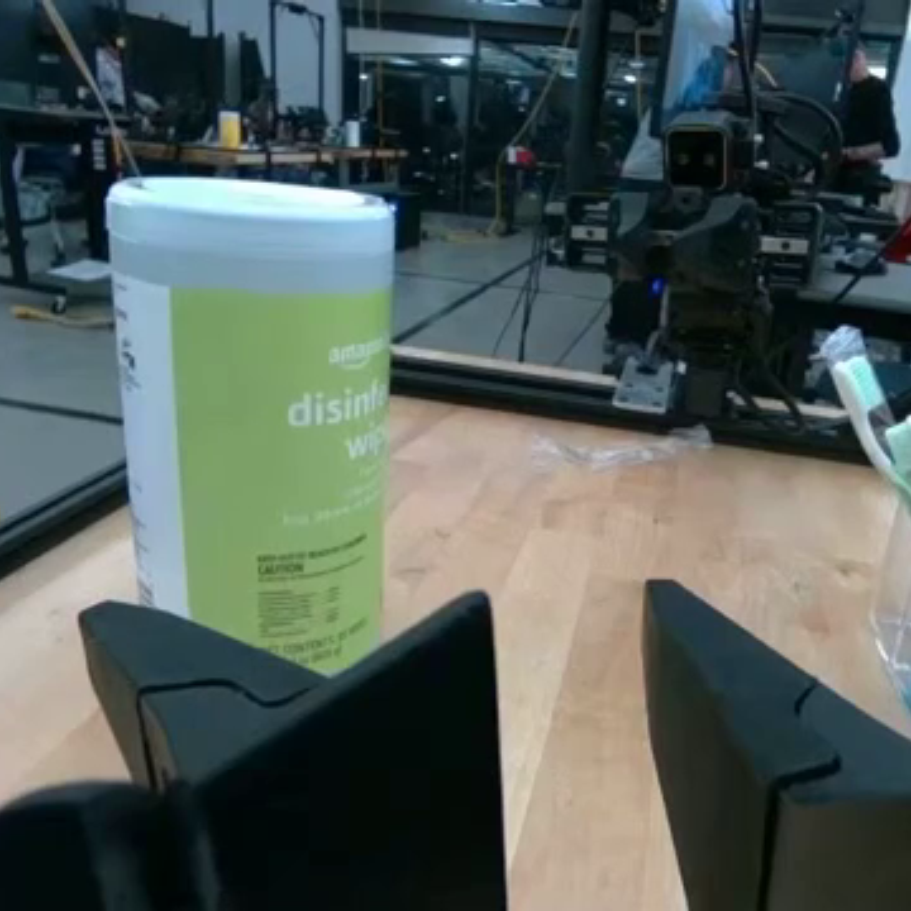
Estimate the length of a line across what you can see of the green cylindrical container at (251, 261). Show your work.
True span ≈ 10.0 cm
Edge pixels: (125, 420), (385, 429)
Span in pixels = √((385 − 125)² + (429 − 420)²) = 260 px
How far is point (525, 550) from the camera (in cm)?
53.5
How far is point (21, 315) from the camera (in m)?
4.374
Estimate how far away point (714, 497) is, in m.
0.650
